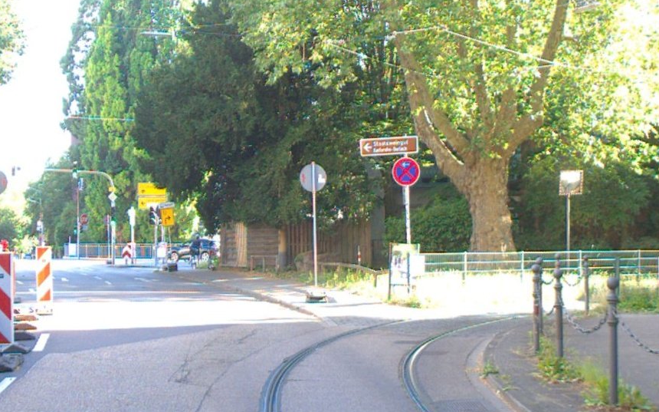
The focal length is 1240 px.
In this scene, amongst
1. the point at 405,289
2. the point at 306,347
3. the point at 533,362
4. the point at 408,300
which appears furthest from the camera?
the point at 405,289

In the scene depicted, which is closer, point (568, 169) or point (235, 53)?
point (568, 169)

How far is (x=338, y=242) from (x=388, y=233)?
312cm

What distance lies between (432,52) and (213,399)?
23.4 m

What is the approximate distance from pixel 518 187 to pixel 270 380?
31.8m

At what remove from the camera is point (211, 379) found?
1374cm

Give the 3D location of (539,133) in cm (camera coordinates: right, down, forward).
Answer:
(716, -237, 4296)

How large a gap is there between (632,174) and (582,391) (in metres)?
32.6

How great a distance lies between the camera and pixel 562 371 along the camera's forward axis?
1264cm

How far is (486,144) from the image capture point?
125ft

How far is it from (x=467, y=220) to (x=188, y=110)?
11532 millimetres

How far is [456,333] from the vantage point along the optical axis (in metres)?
20.1

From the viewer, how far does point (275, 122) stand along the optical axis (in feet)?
147

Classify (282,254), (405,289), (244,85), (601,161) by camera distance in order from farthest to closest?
1. (282,254)
2. (244,85)
3. (601,161)
4. (405,289)

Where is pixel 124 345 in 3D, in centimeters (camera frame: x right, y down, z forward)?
(-292, 189, 1743)

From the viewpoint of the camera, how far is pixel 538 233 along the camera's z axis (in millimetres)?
45991

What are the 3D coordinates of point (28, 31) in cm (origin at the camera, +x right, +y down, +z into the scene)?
(-1170, -648, 4756)

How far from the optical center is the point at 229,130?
145 feet

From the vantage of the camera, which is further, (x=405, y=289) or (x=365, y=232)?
(x=365, y=232)

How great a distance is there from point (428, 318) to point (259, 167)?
21.6m

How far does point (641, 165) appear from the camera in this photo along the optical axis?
138 ft

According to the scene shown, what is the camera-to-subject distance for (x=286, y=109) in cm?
4555

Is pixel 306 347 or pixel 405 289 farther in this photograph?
pixel 405 289
